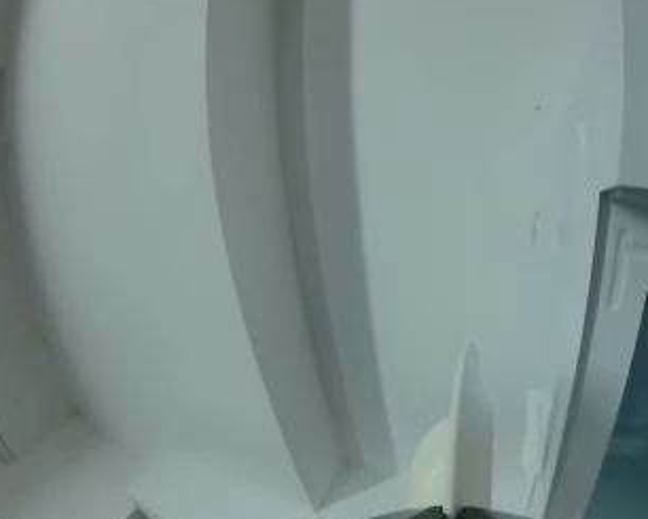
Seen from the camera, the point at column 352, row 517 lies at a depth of 22.6 in.
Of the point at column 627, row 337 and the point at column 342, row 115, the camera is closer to the point at column 627, row 337.
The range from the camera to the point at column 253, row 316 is 22.4 in.
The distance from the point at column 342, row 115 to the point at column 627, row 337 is 21.1 in.
